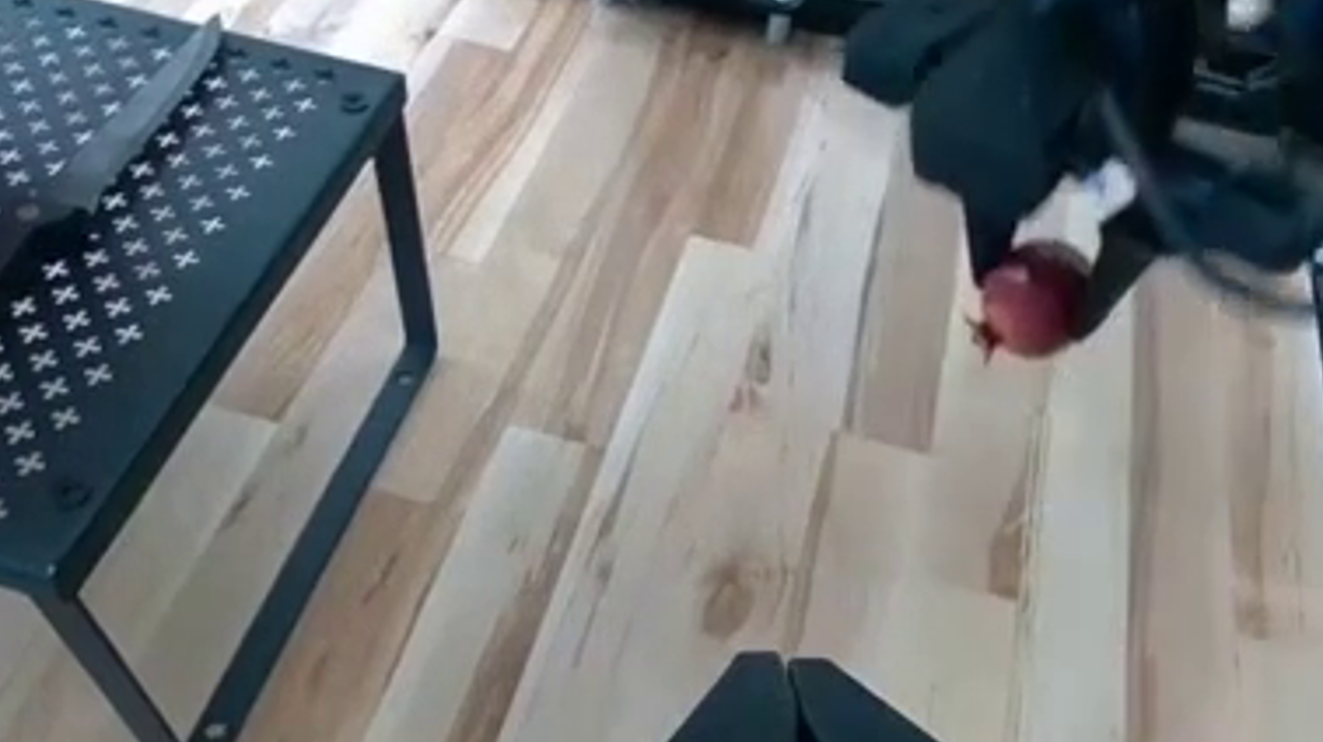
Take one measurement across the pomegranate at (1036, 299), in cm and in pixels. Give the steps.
Real size ≈ 4.1 cm
Edge pixels: (981, 299), (1090, 299)
Apparent size = 1090 - 981 = 109 px
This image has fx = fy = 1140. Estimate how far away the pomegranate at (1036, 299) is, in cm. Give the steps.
Depth = focal length × real size / apparent size = 1140 × 4.1 / 109 = 42.9 cm
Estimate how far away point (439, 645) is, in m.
0.417
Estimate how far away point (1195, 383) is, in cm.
53.6
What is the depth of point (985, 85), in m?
0.352
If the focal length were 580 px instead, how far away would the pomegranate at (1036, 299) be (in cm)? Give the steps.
Depth = focal length × real size / apparent size = 580 × 4.1 / 109 = 21.8 cm
